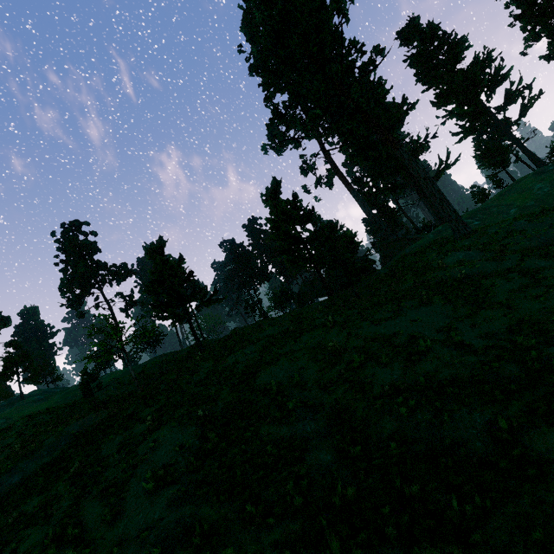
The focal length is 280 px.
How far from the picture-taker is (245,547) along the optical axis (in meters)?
6.57

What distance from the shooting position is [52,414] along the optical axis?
26359 millimetres

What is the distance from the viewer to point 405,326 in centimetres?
1473

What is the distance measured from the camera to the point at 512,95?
1790 inches

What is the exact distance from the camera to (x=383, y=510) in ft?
18.7

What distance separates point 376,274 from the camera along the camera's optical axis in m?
33.0

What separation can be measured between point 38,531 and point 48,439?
10.7 meters

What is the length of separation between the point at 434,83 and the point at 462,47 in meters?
5.84

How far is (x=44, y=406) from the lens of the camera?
30.4 meters

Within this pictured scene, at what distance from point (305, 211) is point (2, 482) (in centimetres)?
3338

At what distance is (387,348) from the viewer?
12.8 m

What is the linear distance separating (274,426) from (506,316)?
1266cm

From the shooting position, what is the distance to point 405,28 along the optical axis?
5731 centimetres

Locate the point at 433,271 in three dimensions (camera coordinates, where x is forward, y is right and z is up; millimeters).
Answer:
(23797, 13423, 483)

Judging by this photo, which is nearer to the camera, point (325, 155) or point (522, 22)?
point (522, 22)

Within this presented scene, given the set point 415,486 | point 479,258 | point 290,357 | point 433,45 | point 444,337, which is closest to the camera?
point 415,486

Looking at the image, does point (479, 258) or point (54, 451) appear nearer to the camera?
point (54, 451)

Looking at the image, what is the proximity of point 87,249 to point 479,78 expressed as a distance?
76589 mm

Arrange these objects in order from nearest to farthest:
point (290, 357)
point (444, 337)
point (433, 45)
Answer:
point (444, 337)
point (290, 357)
point (433, 45)

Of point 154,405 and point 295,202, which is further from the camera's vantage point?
point 295,202

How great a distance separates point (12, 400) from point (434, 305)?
63.0 m

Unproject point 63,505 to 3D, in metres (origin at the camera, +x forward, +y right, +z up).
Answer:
(10.55, -8.13, -8.72)

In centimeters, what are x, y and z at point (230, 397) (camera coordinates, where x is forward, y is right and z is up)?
(1391, -232, -606)
